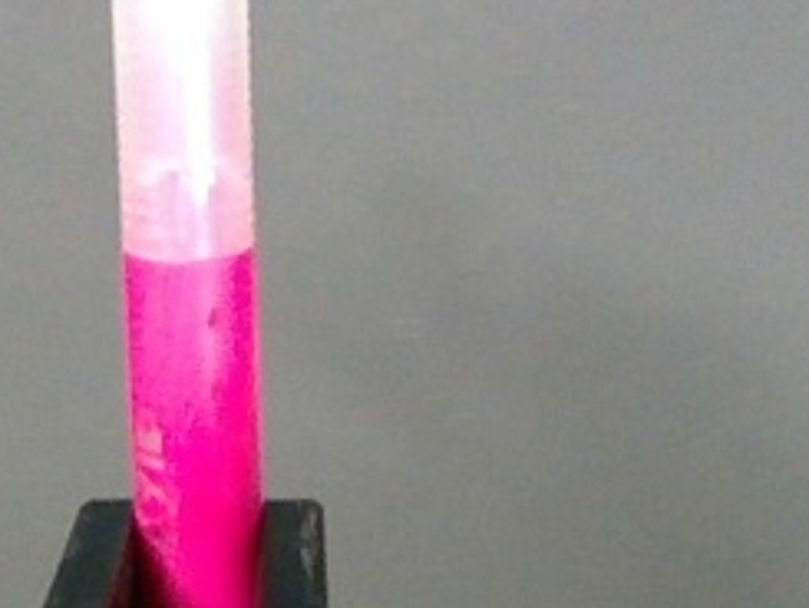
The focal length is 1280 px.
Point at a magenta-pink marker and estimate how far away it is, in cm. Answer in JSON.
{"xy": [183, 338], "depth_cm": 14.2}
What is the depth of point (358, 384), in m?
0.407
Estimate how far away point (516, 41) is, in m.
0.380
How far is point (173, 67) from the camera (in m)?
0.139
